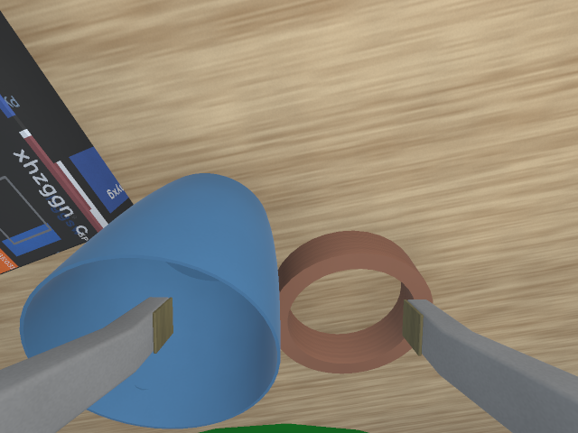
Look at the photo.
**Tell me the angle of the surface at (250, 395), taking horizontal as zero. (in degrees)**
90

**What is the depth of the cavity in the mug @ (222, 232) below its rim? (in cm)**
8.0

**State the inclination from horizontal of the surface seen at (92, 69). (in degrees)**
0

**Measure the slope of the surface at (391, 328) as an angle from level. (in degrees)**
90

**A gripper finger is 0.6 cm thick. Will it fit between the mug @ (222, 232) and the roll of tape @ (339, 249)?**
Yes.

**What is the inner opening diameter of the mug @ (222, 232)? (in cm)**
7.8

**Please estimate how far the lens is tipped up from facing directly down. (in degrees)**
27

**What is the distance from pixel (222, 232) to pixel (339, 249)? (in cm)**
7.8

